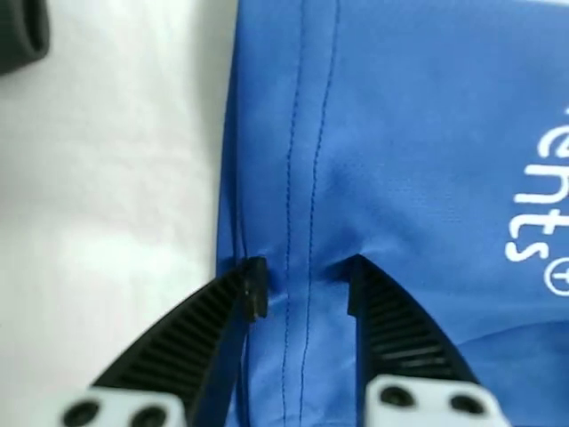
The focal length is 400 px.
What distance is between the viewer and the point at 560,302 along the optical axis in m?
0.135

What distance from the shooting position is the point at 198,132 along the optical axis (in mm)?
108

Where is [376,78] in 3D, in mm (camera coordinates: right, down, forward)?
(24, -35, 104)

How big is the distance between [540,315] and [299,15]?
125mm

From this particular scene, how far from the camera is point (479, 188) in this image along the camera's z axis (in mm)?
118

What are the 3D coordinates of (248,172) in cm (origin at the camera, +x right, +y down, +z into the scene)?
(-1.0, -1.2, 11.3)

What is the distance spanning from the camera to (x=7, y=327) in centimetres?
13.8

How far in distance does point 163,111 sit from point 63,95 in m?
0.025

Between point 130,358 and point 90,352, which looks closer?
point 130,358

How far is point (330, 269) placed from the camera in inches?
5.11

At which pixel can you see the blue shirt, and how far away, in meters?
(427, 133), 0.111 meters

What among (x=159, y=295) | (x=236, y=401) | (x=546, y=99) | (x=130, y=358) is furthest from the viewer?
(x=236, y=401)

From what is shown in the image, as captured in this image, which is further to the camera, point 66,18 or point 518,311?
point 518,311

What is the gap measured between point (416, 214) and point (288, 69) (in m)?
0.057

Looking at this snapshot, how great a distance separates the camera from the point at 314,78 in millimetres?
103

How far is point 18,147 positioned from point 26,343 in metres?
0.074

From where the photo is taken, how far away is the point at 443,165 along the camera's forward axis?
0.115 m

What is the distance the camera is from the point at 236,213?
0.119 meters
